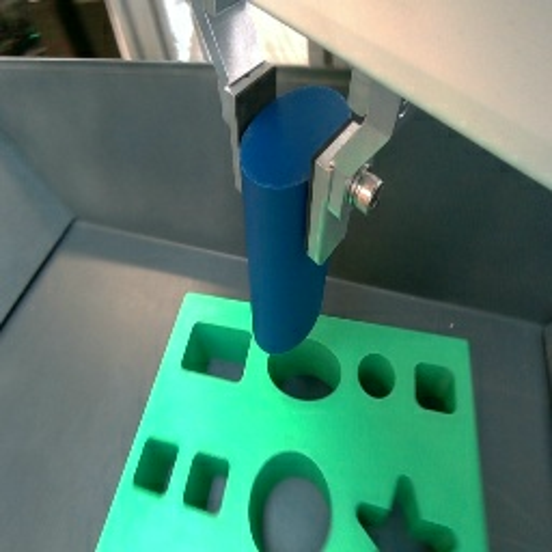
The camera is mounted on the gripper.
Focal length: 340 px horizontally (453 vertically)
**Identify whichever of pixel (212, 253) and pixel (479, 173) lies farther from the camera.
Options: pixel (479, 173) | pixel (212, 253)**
pixel (212, 253)

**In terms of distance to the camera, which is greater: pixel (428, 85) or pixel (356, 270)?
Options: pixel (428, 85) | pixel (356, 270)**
pixel (356, 270)

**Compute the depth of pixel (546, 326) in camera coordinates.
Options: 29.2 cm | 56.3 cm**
29.2 cm

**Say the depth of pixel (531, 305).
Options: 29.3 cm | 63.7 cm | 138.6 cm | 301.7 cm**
29.3 cm

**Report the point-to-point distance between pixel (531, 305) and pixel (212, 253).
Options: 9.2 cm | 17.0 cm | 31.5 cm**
31.5 cm

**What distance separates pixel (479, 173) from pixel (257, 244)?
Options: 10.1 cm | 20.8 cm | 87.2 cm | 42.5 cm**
20.8 cm

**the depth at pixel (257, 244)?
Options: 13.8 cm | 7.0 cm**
13.8 cm

